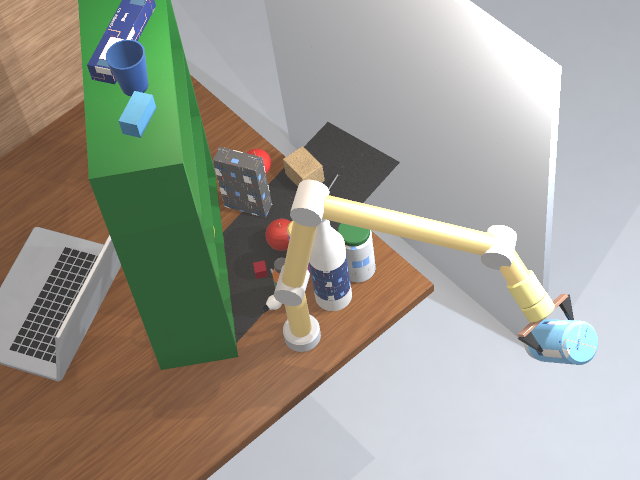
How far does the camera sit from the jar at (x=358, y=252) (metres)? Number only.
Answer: 2.94
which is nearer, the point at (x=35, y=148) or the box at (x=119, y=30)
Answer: box at (x=119, y=30)
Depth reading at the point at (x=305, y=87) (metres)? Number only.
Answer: 3.80
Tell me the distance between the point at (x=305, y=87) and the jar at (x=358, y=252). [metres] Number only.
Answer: 0.96
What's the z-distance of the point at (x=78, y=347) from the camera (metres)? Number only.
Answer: 3.01
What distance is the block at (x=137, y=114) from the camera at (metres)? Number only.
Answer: 2.46
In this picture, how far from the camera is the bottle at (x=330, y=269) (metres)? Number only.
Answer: 2.88
